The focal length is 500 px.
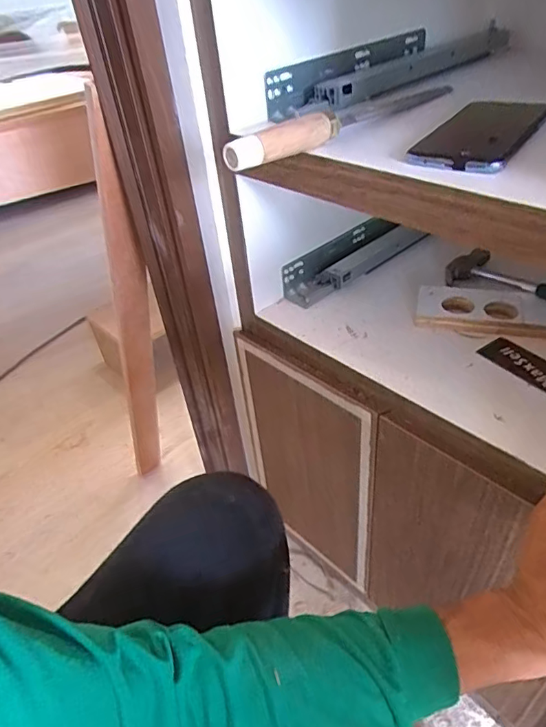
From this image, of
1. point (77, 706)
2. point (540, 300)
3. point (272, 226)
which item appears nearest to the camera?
point (77, 706)

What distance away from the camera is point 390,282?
0.654 m

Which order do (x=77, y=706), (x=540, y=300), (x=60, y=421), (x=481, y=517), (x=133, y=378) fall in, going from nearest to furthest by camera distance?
1. (x=77, y=706)
2. (x=481, y=517)
3. (x=540, y=300)
4. (x=133, y=378)
5. (x=60, y=421)

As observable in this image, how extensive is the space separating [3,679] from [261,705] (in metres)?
0.153

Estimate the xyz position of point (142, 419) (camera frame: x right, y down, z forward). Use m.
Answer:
(-0.238, 0.102, 0.913)

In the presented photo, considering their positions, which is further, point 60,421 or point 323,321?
point 60,421

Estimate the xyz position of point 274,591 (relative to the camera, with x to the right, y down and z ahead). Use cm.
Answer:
(0.1, 20.8, 45.7)

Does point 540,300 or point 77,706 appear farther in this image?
point 540,300

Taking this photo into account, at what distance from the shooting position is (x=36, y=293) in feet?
5.329

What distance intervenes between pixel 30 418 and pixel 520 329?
119.7cm

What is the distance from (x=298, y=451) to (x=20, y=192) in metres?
0.959

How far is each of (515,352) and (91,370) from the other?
1160mm

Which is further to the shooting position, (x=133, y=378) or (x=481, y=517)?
(x=133, y=378)

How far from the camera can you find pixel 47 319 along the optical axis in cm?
158.5

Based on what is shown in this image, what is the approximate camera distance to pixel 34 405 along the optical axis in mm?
1342

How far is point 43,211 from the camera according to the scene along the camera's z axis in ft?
8.230

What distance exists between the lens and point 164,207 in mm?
577

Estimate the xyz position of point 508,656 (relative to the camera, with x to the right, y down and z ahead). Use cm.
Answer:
(15.1, 18.9, 32.2)

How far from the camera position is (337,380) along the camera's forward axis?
1.839 ft

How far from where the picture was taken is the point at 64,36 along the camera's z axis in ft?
6.772

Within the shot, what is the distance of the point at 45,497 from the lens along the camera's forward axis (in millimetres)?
1064

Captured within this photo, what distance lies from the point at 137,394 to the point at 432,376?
0.541 meters

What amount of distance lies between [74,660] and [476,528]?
37.2cm
